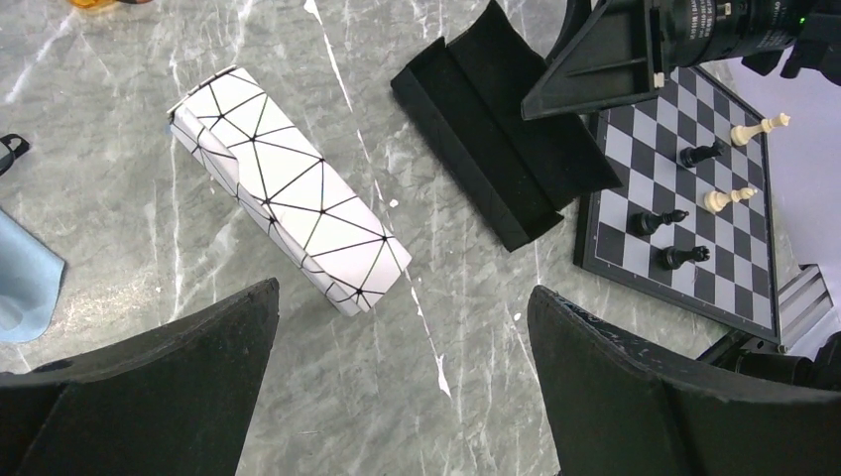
- Which direction and how far sideways to align the fingertips with the pale blue cloth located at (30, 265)? Reply in plain English.
- The left-right offset of the pale blue cloth with respect to the end effector is 19.7 centimeters to the left.
- if the hand moves 2 centimeters straight ahead, does it still fall short of the pale blue cloth
- Yep.
